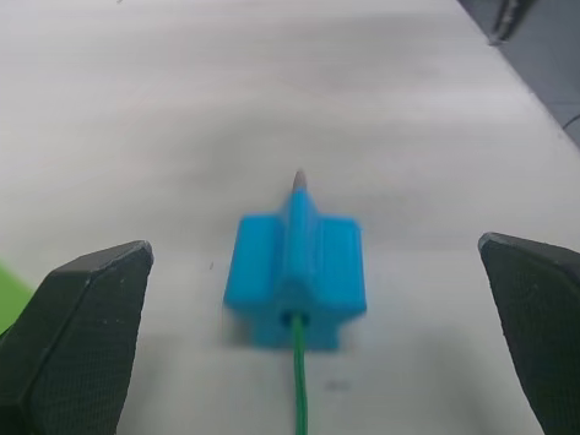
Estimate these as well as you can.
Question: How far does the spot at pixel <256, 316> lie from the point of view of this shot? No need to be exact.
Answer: 11 centimetres

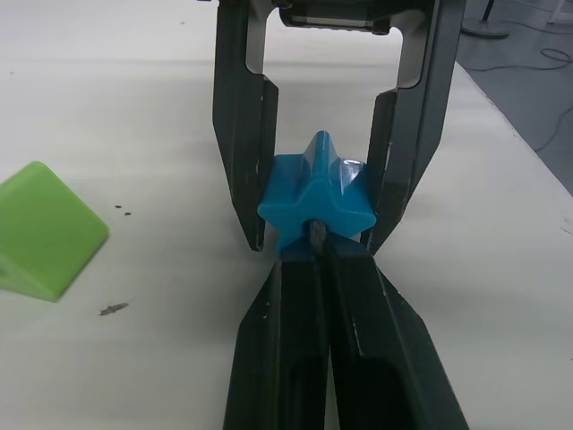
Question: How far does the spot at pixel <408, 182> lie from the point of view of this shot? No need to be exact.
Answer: 10 centimetres

